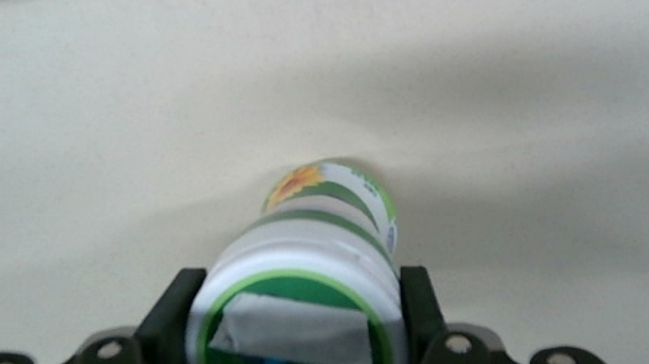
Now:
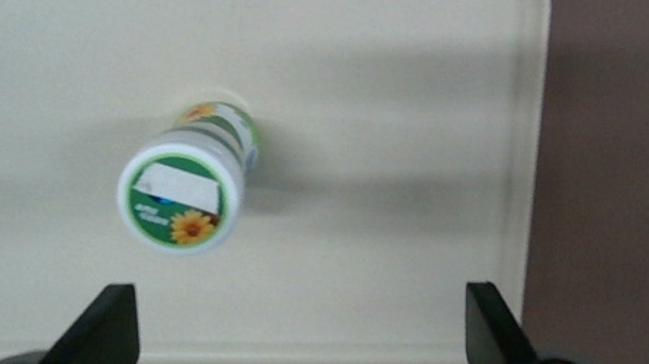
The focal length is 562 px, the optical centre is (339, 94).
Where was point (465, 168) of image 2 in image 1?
out of view
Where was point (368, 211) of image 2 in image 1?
[564, 276]
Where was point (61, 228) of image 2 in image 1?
out of view
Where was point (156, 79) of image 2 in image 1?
[223, 136]
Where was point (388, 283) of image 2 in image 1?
out of view
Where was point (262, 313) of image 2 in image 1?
out of view
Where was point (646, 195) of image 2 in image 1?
out of view
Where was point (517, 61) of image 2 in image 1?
out of view
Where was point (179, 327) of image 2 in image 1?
out of view
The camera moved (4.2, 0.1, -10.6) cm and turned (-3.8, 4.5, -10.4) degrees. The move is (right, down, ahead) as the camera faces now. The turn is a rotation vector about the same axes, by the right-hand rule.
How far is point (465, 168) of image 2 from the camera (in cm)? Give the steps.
Same point in image 1: out of view, so can't triangulate
Depth by eye: about 33.6 cm
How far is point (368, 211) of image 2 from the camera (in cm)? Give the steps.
Same point in image 1: (564, 276)
Lens distortion: small
Corrected for the turn = (564, 276) rotated by (3.8, -4.5, 10.4) degrees = (479, 264)
Disparity in x = 479 - 368 = 111 px
Pixels from centre = 479 - 339 = 140 px
Depth = (focal length * move right - pixels from centre * move ahead) / disparity = (562 * 4.2 - 140 * (-10.6)) / 111 = (2360.4 - (-1484)) / 111 = 3844.4 / 111 = 34.6 cm
